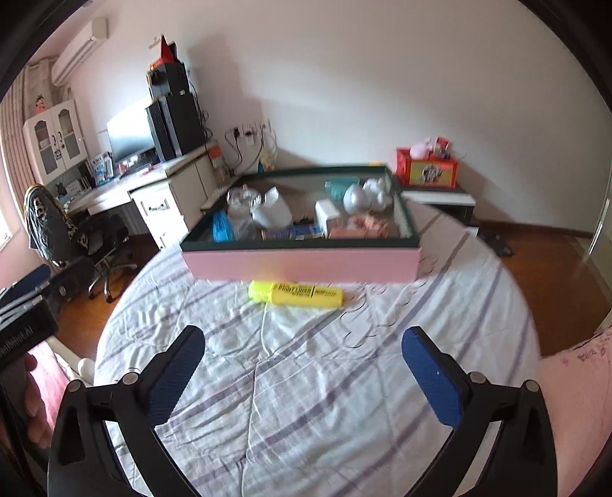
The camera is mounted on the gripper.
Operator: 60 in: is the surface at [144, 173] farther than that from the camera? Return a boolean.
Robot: False
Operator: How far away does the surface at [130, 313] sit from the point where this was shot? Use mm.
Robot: 251 mm from the camera.
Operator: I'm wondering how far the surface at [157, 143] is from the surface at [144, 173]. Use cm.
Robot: ~17.3 cm
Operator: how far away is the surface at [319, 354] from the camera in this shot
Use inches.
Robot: Depth: 7.6 in.
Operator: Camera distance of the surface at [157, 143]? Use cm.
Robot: Somewhere near 96.0 cm.
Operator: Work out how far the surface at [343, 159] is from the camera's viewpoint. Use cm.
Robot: 126.5 cm or so.
